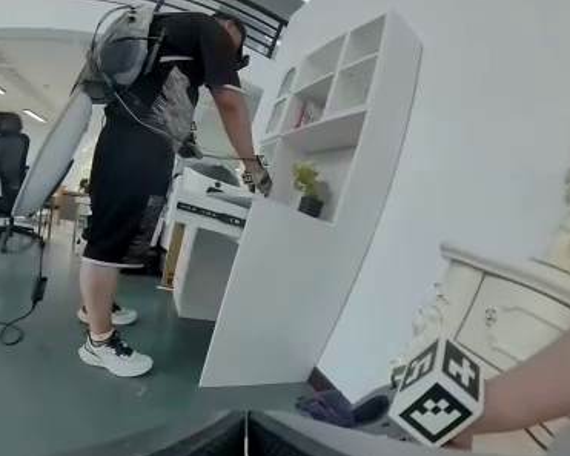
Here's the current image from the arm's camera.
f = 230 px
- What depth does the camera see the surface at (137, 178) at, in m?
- 0.65 m
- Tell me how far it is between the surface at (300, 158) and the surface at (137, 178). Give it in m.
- 1.16 m
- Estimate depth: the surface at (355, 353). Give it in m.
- 0.92 m
